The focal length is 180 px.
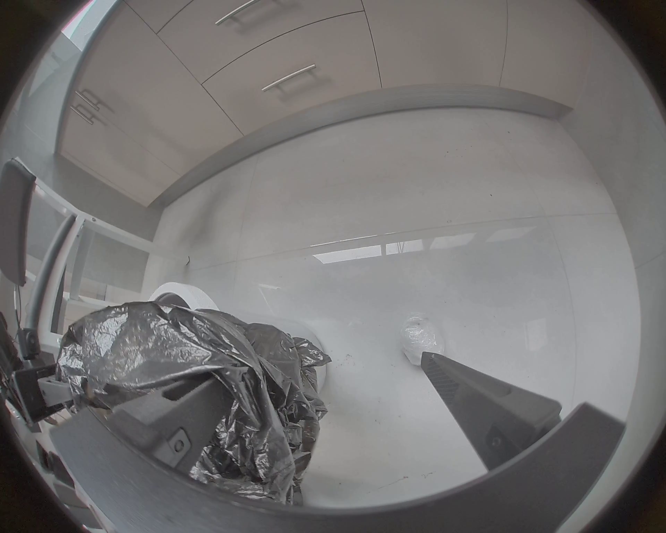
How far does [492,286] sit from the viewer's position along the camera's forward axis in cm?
26.1

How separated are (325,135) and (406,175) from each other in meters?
0.32

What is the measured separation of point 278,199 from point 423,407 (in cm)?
58.3

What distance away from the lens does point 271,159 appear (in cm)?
55.7

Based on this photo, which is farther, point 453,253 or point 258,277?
point 258,277

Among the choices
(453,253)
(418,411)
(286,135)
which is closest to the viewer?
(418,411)

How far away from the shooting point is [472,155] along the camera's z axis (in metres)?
0.34

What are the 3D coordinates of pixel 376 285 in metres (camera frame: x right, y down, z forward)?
(0.082, 0.035, 0.332)

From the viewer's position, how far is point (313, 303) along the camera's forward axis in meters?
0.36

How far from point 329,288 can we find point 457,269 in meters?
0.25

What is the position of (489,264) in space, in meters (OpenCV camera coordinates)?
(0.295, -0.004, 0.273)

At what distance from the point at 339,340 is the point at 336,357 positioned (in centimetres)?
3.3

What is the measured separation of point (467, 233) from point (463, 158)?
0.22 metres

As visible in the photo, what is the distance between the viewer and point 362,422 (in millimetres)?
262

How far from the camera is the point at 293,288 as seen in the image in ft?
1.26

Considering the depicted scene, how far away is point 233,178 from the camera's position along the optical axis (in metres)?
0.60

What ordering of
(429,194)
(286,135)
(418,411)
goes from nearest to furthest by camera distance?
(418,411), (429,194), (286,135)

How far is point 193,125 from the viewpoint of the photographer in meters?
0.39

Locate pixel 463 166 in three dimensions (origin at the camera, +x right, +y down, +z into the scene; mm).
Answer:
(318, -242, 340)

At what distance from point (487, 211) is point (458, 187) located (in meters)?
0.08

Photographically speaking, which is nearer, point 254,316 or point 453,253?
point 453,253

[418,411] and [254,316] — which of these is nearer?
[418,411]

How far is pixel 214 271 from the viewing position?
484 mm
